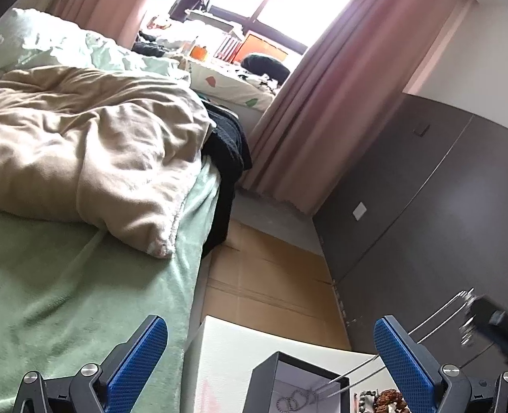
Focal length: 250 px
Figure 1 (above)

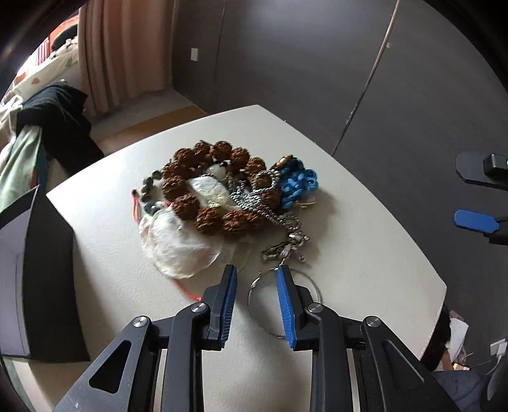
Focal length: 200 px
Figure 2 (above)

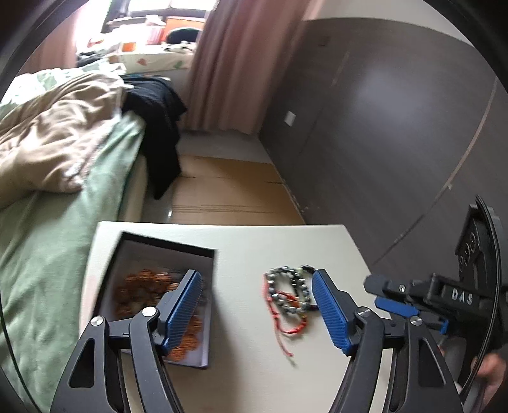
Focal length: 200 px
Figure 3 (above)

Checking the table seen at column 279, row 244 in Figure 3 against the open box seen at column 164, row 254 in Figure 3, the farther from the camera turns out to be the table.
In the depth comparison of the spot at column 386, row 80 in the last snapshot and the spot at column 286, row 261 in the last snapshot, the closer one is the spot at column 286, row 261 in the last snapshot.
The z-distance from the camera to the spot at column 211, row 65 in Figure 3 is 98.5 centimetres.
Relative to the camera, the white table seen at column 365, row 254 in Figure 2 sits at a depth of 14.9 centimetres.
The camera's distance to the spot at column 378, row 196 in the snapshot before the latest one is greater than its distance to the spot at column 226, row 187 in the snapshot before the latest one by 35.1 centimetres.
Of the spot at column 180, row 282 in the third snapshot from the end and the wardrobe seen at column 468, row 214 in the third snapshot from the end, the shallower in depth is the spot at column 180, row 282 in the third snapshot from the end.
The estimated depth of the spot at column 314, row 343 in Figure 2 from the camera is 6.4 centimetres.
